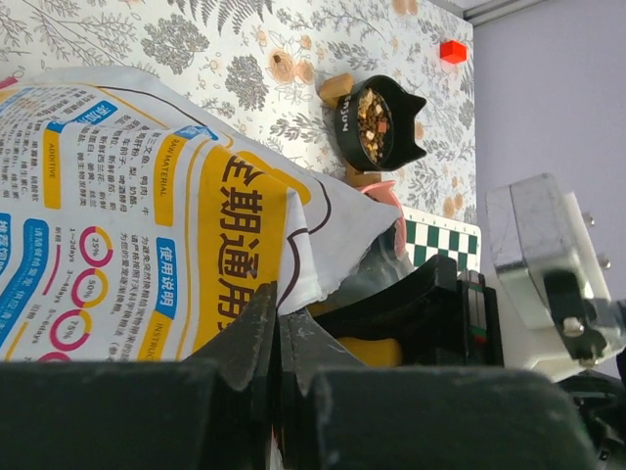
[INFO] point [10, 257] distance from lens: 175 mm.
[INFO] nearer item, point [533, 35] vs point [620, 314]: Point [620, 314].
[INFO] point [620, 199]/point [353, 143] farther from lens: Point [620, 199].
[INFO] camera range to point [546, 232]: 137 mm.
